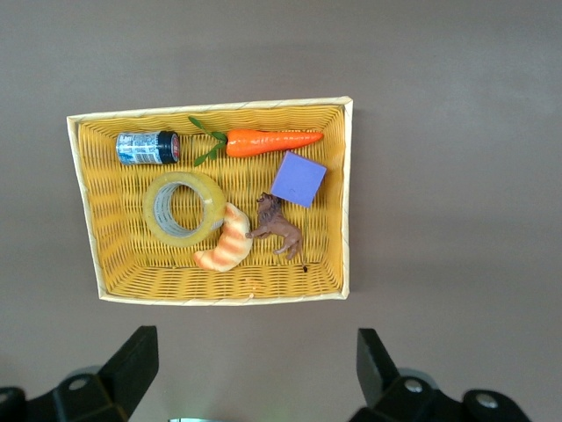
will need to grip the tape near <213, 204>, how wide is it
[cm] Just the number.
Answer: 11.9
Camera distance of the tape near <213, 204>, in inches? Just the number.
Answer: 19.2
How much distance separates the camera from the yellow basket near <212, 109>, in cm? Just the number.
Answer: 45.5
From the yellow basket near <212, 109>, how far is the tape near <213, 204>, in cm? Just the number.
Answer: 13.1
